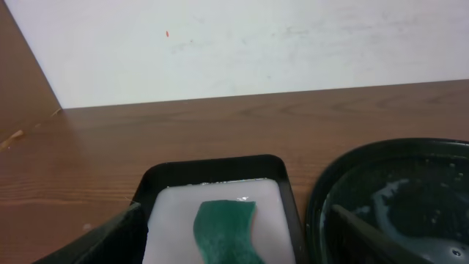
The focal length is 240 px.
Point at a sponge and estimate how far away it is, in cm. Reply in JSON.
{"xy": [227, 229], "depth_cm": 24.5}
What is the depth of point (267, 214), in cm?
28.7
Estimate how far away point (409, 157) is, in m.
0.346
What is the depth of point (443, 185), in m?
0.297
